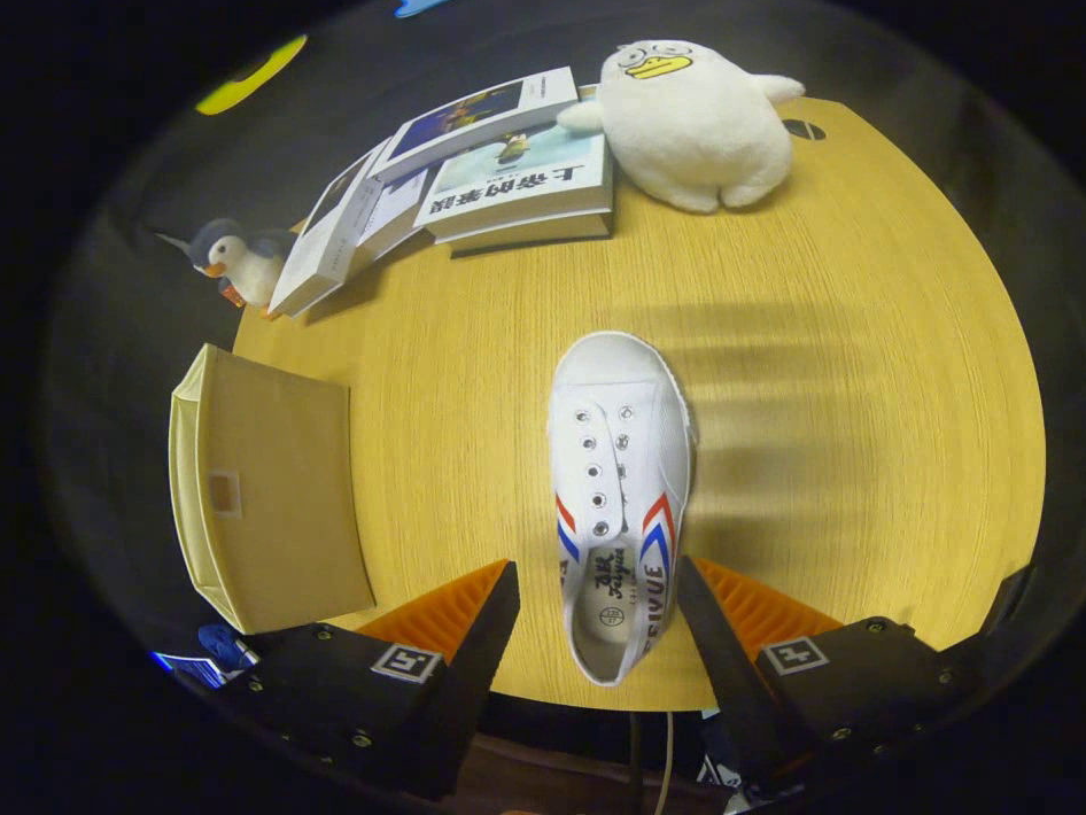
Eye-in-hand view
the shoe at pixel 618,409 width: 7.5 cm
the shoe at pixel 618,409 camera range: 21.5 cm
